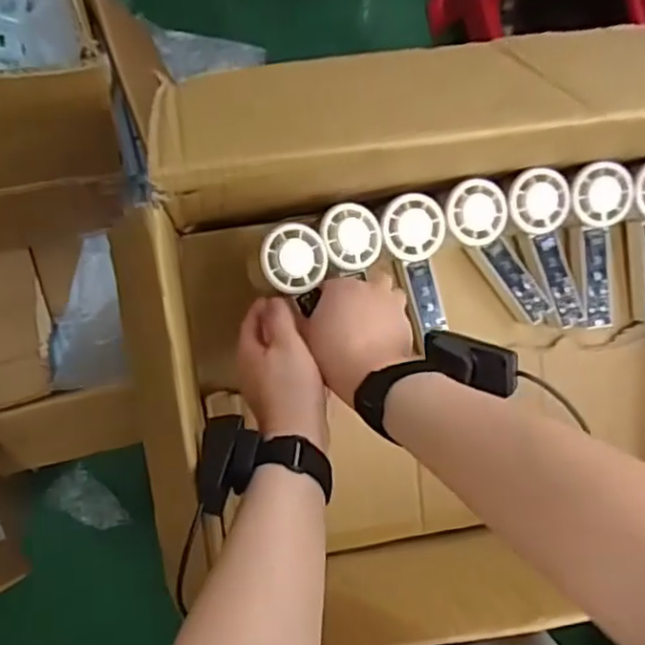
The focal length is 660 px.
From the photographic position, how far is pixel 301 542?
39.8 cm

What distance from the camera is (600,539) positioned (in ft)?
0.988

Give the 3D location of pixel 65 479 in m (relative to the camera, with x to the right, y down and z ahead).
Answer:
(-0.489, 0.300, 1.193)

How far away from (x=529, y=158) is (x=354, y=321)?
0.241m

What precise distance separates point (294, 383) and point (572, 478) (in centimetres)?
20.6

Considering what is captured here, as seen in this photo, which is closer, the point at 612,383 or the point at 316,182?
the point at 316,182

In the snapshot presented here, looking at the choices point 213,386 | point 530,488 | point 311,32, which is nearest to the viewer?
point 530,488

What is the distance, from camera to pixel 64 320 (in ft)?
3.049

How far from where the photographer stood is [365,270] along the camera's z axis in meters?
0.598

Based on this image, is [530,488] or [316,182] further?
[316,182]

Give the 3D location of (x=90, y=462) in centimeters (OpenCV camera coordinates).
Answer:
(-45.6, 27.9, 123.7)

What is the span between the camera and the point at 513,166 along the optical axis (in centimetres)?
60.6

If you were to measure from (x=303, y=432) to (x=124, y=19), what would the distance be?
709 millimetres

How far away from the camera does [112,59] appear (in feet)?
2.802

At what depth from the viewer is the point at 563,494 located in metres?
0.319

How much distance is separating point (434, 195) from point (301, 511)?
0.329 m

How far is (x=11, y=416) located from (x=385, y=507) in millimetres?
536

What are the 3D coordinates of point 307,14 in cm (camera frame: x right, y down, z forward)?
(-3.5, -60.5, 138.0)

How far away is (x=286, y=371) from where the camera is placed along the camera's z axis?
0.469 m

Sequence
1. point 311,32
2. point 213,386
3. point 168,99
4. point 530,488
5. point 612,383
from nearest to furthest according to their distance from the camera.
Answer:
point 530,488 → point 168,99 → point 213,386 → point 612,383 → point 311,32

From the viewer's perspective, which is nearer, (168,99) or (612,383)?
(168,99)

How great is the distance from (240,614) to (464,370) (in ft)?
0.701

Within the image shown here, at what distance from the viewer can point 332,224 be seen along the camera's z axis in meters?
0.573
